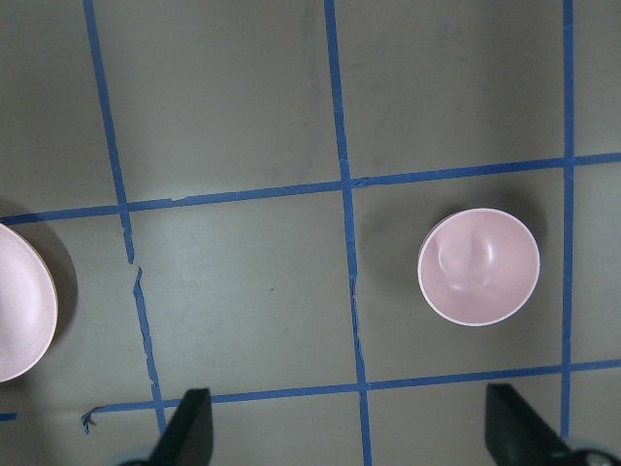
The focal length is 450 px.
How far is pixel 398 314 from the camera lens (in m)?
0.511

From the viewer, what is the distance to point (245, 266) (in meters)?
0.501

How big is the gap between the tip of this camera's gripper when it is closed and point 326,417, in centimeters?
41.0

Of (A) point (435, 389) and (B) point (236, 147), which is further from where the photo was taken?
(A) point (435, 389)

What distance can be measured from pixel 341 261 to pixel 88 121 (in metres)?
0.305

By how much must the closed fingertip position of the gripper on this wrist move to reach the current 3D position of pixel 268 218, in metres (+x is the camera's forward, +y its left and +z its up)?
(0.330, 0.060, 0.073)

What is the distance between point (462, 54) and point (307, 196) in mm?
212

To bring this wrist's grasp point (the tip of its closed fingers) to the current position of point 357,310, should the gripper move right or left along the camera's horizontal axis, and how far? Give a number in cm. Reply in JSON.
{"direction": "right", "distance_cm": 3.9}

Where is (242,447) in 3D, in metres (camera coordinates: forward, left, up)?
(0.547, 0.085, -0.259)

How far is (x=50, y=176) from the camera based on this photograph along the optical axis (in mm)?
482

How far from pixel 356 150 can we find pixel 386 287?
15.5 centimetres

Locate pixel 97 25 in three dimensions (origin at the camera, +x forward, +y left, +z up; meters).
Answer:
(0.451, 0.216, 0.208)

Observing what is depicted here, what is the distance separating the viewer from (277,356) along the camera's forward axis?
52.2 centimetres

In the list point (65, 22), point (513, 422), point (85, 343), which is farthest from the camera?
point (85, 343)

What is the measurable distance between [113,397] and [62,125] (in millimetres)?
316

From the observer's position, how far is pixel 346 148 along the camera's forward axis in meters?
0.474

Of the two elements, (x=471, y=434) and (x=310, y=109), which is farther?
(x=471, y=434)

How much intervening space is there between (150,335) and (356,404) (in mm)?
253

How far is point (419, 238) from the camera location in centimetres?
49.3

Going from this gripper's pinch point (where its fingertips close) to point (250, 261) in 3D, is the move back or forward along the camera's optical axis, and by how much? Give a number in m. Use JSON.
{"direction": "forward", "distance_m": 0.340}

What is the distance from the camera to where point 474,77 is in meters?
0.458

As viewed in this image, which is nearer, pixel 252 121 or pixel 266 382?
pixel 252 121

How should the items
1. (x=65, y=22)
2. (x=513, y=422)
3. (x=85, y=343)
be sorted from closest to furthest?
(x=513, y=422), (x=65, y=22), (x=85, y=343)

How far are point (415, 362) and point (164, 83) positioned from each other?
0.411m

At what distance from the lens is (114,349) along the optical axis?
524mm

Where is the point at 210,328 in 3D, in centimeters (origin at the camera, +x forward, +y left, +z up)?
(51.6, 11.7, -10.9)

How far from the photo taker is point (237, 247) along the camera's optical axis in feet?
1.629
